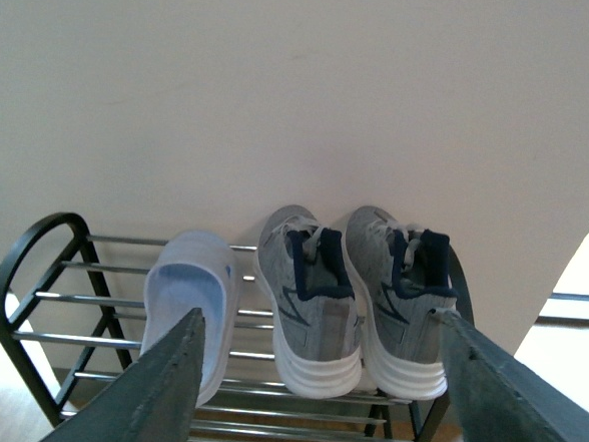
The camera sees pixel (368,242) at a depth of 0.434 meters.
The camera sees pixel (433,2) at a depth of 0.408 meters.
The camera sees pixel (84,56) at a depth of 0.443 meters.
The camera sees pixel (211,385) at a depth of 0.346 meters.
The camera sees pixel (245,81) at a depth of 0.453 meters.
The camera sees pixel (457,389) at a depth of 0.089 meters.
